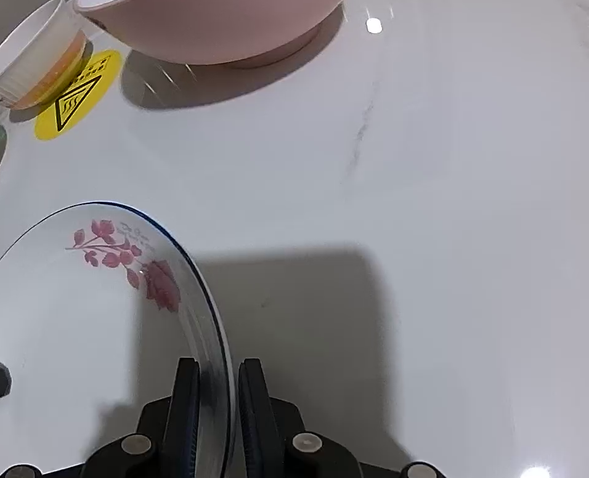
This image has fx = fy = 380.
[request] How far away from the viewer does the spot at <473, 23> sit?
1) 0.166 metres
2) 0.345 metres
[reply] 1
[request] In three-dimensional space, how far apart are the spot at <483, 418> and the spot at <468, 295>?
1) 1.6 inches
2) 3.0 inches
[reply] 1
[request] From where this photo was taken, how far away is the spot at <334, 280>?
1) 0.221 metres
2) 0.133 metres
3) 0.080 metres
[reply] 2
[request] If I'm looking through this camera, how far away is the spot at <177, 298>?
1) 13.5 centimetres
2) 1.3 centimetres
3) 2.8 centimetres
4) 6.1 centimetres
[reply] 1
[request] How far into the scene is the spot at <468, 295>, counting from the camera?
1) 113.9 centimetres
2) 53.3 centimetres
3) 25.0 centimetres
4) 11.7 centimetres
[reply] 4
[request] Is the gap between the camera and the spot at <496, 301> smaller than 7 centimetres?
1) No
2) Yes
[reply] 1
